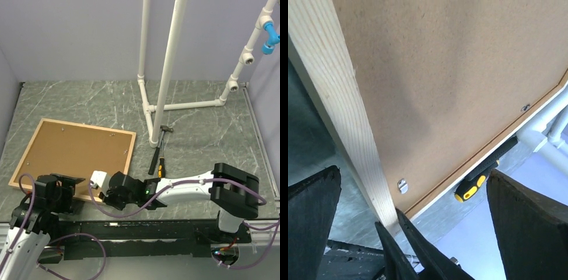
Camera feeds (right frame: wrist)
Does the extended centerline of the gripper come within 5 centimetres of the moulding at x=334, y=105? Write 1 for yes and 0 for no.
0
